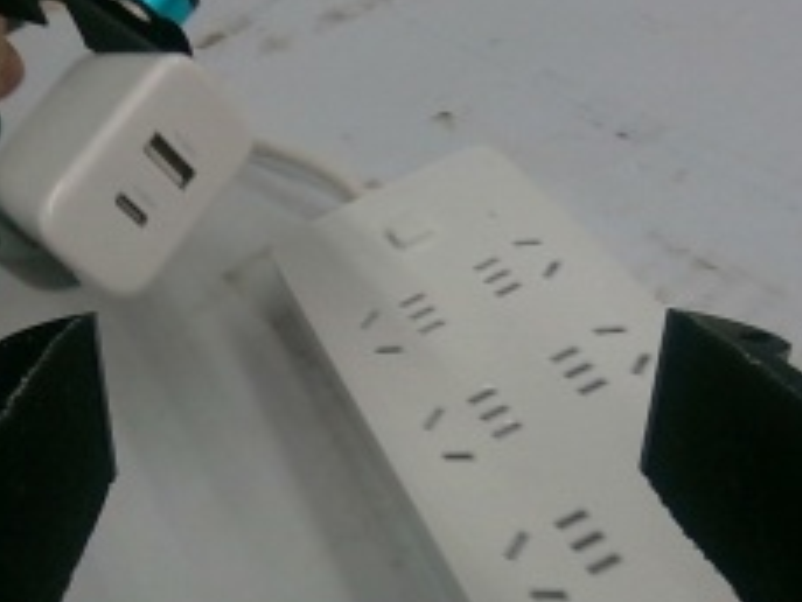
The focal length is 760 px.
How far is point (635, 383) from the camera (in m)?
0.188
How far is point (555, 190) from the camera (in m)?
0.278
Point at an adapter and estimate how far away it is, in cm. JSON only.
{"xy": [113, 152], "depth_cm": 17.1}
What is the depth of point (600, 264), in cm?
21.3
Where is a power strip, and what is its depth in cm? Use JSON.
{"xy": [485, 323], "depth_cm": 21.1}
